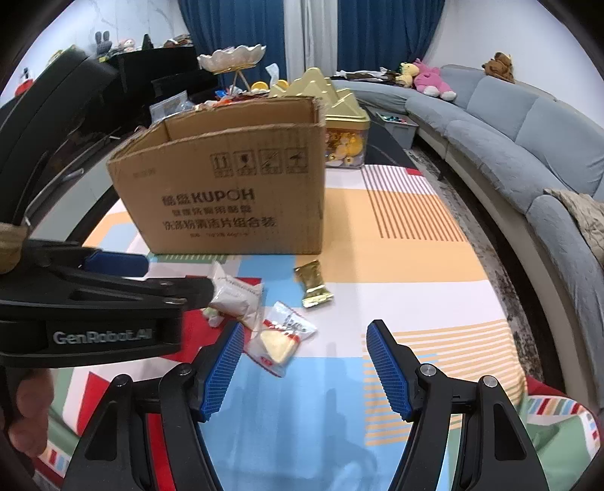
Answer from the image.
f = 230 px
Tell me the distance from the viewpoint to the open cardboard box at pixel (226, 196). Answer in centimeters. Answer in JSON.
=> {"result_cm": 20.3}
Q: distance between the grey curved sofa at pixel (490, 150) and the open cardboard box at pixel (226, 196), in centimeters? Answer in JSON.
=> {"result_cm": 98.7}
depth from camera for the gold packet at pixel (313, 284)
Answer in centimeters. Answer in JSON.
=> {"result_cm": 22.7}
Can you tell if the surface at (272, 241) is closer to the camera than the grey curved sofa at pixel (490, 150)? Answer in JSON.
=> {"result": true}
